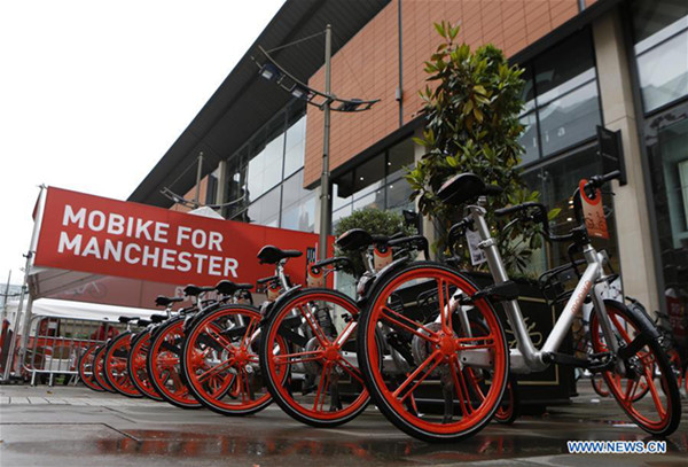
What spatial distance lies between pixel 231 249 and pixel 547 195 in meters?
7.04

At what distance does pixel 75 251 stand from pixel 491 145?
23.8ft

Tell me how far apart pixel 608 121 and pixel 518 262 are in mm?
7191

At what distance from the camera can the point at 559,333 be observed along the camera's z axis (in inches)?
92.1

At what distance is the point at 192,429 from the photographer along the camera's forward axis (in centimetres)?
264

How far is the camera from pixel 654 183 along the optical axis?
9.67 metres

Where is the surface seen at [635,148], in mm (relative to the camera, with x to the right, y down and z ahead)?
(5711, -1660, 9961)

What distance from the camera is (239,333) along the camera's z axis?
432 cm

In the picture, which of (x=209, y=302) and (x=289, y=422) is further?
(x=209, y=302)

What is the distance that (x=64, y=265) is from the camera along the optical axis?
8695 mm

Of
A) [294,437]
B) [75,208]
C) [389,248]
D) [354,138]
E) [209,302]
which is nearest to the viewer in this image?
[294,437]

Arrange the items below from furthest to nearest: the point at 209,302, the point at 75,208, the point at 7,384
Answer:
the point at 7,384
the point at 75,208
the point at 209,302

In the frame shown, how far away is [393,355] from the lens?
2.86m

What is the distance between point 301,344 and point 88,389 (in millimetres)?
8742

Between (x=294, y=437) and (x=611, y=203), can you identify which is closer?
(x=294, y=437)

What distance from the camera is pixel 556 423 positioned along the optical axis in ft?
11.9

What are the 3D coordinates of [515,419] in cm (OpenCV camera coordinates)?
(121, 131, 358)

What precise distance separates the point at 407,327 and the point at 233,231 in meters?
8.70

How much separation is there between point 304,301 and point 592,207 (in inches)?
68.0

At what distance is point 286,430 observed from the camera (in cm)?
270

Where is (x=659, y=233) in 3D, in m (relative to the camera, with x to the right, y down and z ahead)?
(5.79, 0.00, 9.34)

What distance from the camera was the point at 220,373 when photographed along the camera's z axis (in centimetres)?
485

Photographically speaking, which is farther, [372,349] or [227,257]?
[227,257]
